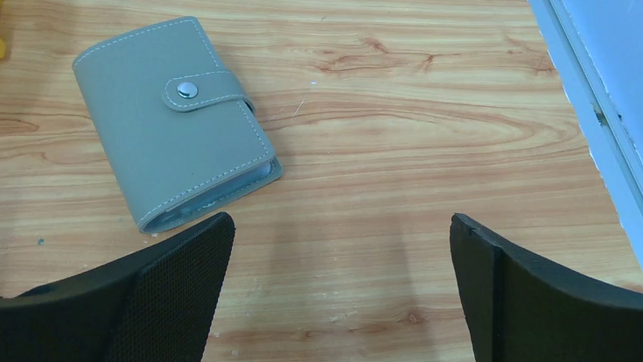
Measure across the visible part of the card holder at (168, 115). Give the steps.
Real span ≈ 7.4 cm
Edges: (104, 149), (243, 90)
Span in the image = √((243 − 104)² + (149 − 90)²) = 151 px
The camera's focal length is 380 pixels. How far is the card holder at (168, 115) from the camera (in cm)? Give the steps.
Distance from the camera = focal length × real span / span in the image = 380 × 7.4 / 151 = 18.6 cm
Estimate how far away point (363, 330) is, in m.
0.186
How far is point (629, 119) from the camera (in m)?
0.325
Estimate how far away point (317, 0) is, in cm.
27.9
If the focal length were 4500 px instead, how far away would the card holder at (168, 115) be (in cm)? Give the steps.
Distance from the camera = focal length × real span / span in the image = 4500 × 7.4 / 151 = 220.5 cm
